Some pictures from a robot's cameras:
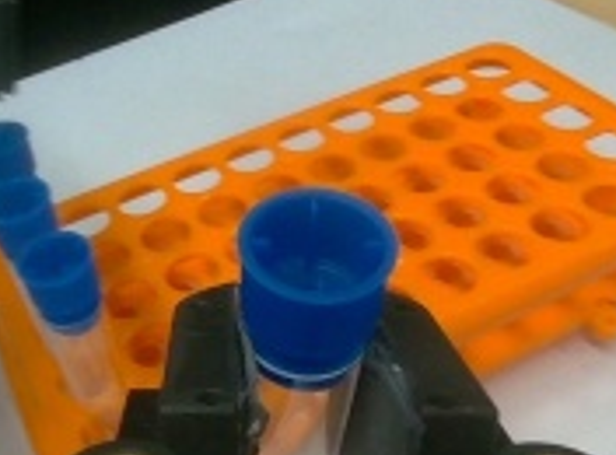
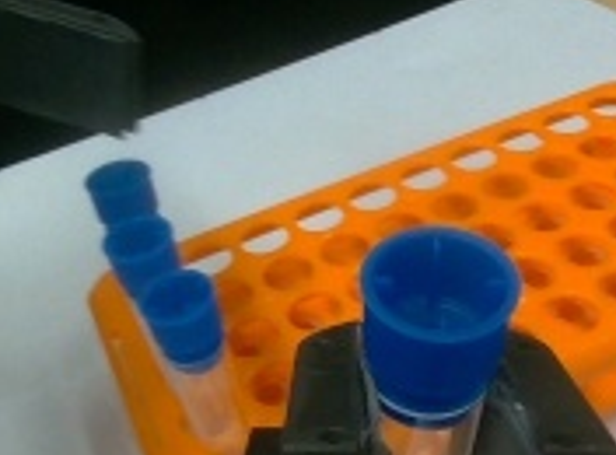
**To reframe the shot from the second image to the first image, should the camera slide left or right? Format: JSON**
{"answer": "right"}

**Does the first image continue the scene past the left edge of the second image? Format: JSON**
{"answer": "no"}

